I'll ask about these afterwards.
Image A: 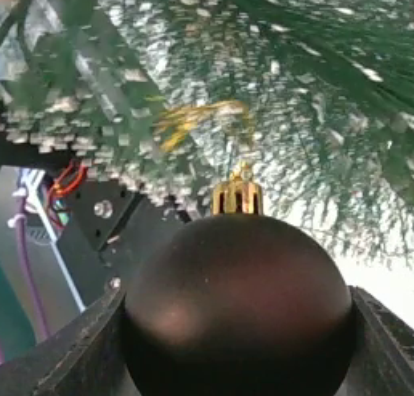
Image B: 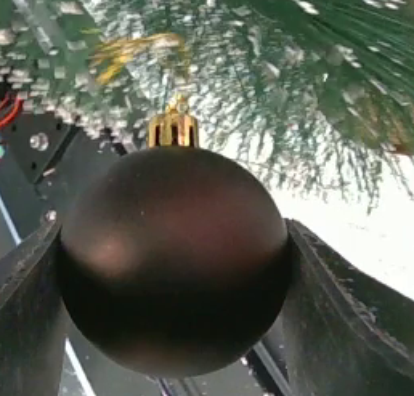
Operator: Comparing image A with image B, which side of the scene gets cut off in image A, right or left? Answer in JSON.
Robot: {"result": "right"}
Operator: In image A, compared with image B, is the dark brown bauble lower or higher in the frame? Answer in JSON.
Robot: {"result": "lower"}
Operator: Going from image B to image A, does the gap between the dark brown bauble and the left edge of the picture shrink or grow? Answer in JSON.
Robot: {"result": "grow"}
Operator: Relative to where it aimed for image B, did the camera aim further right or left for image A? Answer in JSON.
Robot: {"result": "left"}
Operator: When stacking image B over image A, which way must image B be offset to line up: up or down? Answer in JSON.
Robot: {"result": "down"}
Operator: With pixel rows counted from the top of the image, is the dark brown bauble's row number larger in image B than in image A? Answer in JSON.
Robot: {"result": "no"}
